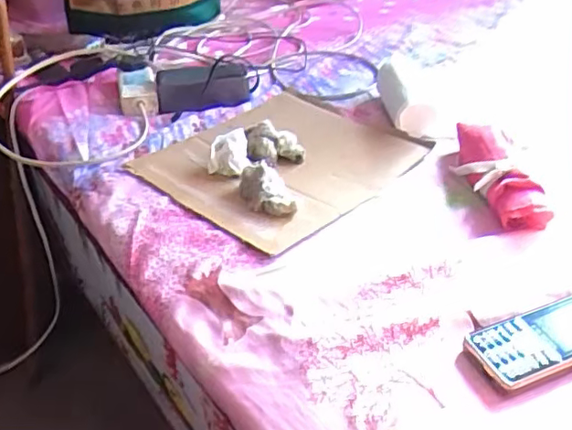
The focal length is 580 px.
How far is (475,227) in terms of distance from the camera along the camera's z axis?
0.60m

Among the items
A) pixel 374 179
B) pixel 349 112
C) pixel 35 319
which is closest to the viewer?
pixel 374 179

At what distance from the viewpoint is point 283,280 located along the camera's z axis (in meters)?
0.53

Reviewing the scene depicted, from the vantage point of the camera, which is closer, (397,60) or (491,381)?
(491,381)

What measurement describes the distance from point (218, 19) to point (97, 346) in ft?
2.47

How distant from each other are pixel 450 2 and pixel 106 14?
799mm

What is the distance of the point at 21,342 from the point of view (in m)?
1.16

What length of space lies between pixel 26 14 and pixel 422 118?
813mm

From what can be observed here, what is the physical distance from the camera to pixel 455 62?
983mm

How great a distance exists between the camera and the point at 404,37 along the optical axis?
1.09 meters

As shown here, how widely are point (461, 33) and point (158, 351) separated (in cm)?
83.6

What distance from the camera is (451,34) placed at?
3.736 ft

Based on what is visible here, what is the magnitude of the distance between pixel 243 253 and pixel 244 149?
0.17 meters

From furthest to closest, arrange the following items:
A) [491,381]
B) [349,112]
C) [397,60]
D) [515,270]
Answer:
[397,60]
[349,112]
[515,270]
[491,381]

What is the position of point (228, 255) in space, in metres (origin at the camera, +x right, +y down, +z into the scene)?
(-0.056, 0.040, 0.567)

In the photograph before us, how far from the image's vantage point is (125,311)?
31.61 inches

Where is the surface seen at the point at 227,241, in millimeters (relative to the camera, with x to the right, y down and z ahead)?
(-59, 27, 581)

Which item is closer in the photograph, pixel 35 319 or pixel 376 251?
pixel 376 251

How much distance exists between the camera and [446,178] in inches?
27.07

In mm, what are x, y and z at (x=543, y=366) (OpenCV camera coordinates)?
(197, 116, 443)

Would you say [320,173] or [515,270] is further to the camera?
[320,173]

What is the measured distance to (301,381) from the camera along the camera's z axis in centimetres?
44.6

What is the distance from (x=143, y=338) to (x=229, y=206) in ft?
0.89
